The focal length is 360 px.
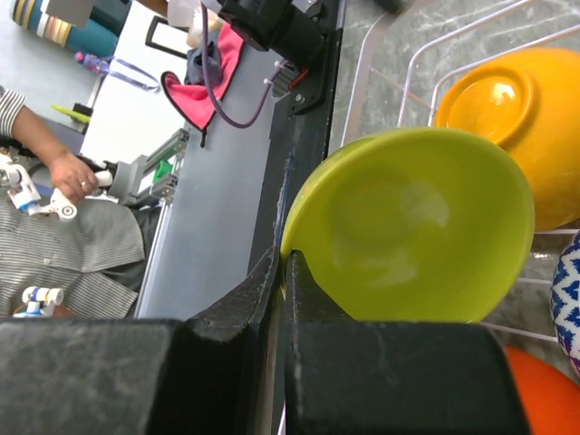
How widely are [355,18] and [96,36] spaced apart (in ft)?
8.085

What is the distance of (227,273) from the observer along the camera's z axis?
51.5 cm

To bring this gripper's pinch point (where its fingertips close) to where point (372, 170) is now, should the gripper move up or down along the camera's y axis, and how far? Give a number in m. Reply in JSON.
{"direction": "up", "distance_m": 0.039}

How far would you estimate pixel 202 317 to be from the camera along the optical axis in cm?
7.9

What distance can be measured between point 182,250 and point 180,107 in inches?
13.94

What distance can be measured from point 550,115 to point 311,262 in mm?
130

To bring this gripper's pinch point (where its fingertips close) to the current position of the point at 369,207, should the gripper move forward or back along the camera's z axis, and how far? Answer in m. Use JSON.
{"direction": "forward", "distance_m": 0.026}

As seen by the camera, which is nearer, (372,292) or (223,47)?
(372,292)

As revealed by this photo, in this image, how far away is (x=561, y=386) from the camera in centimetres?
17.1

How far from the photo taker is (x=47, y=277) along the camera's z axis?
2.798ft

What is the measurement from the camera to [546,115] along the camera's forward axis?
16.4 cm

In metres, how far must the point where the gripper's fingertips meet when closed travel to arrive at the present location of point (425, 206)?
0.076

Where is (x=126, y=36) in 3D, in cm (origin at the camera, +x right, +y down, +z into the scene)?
(-115.0, -120.5, 237.5)

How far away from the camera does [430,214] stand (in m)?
0.175

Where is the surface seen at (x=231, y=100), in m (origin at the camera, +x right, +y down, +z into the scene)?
(-0.134, -0.235, 0.723)

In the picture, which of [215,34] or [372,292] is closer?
[372,292]

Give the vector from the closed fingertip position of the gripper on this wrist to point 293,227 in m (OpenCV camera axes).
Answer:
(0.004, -0.014, -0.015)

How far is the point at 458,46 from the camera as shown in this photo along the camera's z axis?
321 mm

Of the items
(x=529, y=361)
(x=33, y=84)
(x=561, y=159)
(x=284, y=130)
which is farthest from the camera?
(x=33, y=84)

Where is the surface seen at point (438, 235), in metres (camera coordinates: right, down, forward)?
(0.070, 0.010, 0.177)

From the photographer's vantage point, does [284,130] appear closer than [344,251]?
No

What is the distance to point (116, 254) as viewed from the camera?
0.952 m

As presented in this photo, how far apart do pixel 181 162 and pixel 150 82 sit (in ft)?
6.343

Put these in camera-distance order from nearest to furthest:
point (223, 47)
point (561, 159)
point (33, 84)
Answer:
1. point (561, 159)
2. point (223, 47)
3. point (33, 84)

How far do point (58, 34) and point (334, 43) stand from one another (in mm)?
2465

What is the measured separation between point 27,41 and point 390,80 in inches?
105.59

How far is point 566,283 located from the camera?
0.157 metres
